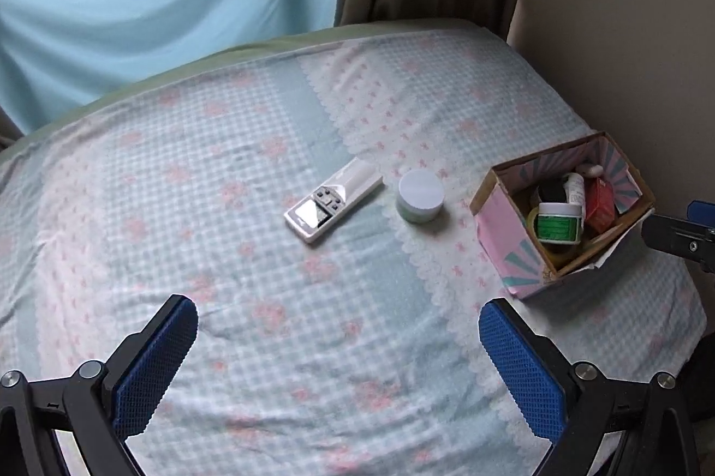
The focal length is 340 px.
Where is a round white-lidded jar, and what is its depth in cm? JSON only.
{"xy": [419, 188], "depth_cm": 47.2}
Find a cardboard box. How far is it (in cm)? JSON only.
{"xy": [498, 206], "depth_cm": 41.7}
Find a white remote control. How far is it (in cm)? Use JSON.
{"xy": [316, 213], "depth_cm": 47.3}
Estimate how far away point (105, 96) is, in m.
0.62
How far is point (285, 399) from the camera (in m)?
0.34
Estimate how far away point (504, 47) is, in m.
0.77
